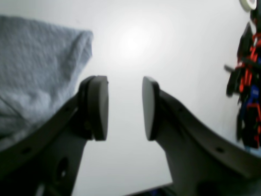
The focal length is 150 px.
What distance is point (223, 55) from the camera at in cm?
46.0 cm
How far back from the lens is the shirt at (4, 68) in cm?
15.4 cm
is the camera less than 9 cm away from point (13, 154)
yes
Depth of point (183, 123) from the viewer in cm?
7.0 cm
